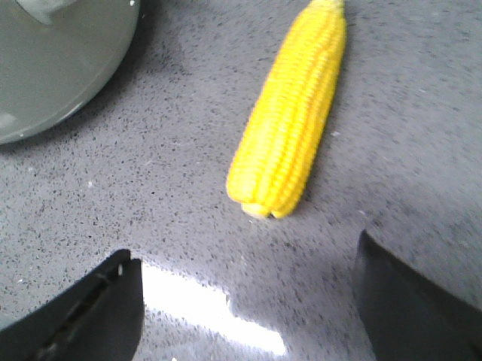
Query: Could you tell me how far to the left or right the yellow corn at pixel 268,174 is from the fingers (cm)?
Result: right: 1.5
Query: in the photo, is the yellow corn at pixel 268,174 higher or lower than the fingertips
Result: higher
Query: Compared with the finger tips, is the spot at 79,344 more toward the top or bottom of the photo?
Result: bottom
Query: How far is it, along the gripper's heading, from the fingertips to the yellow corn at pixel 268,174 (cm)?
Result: 12.2
